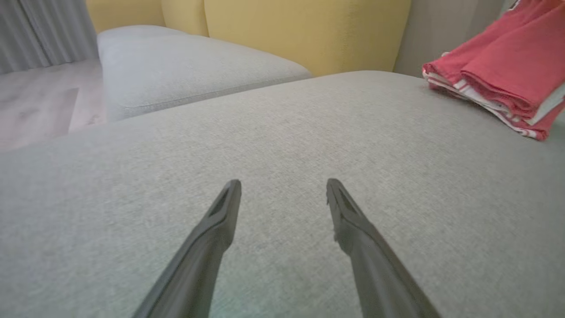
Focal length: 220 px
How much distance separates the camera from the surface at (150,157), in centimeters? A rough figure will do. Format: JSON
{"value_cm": 19}
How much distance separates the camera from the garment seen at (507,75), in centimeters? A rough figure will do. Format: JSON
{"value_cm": 27}
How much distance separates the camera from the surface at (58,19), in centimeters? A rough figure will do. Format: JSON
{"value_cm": 222}
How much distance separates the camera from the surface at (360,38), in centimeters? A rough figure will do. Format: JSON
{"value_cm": 62}
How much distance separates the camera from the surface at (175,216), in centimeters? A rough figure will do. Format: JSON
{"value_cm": 14}
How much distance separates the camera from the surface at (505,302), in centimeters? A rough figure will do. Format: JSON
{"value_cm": 11}
